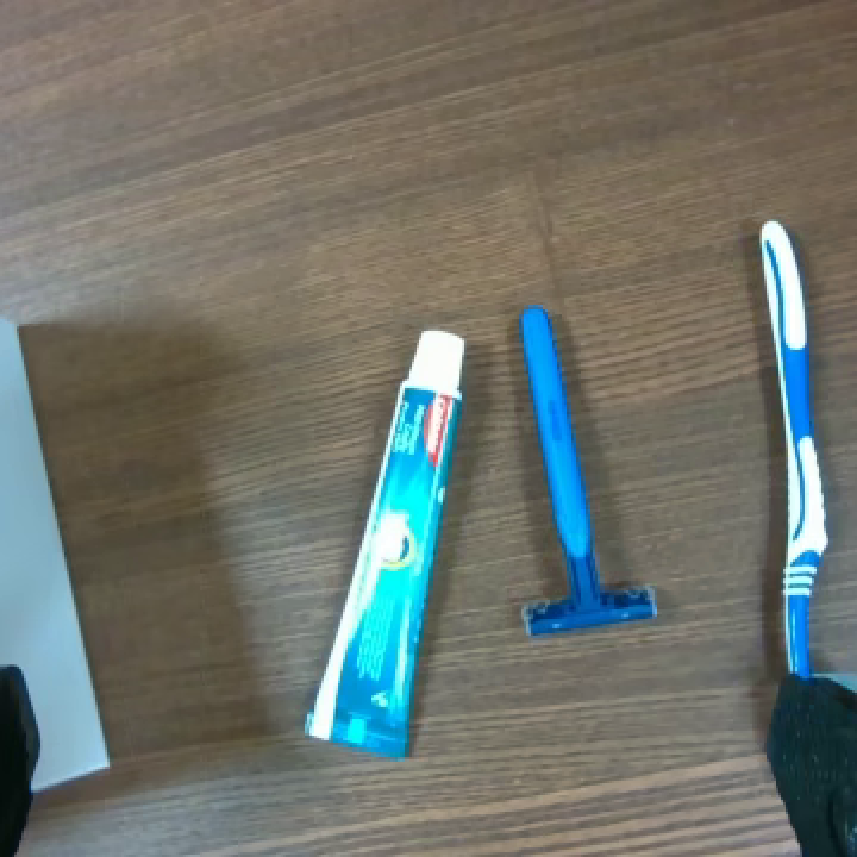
Question: Would the blue plastic razor at pixel (x=596, y=608) have to shift right in the image to move horizontally toward the toothbrush at pixel (x=779, y=265)?
[a] no
[b] yes
Answer: b

Question: Mirror the photo across its vertical centre line. From the toothbrush at pixel (x=779, y=265), which way is the blue plastic razor at pixel (x=596, y=608) now, right or left?
[a] left
[b] right
Answer: b

Question: In a top-to-bottom list of what's in the photo, would the blue-and-white toothpaste tube at pixel (x=358, y=717) be placed after the toothbrush at pixel (x=779, y=265)?
[a] yes
[b] no
Answer: a

